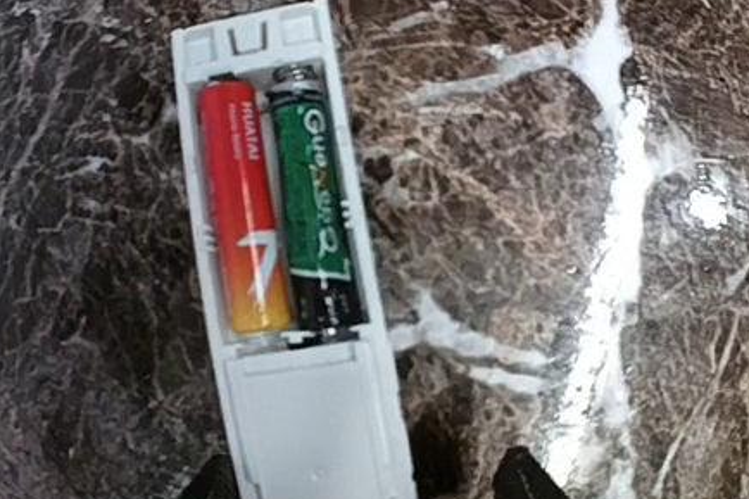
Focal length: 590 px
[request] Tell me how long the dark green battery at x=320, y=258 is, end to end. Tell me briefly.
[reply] 4.4cm.
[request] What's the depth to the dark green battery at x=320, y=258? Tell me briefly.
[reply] It's 9.4cm away.
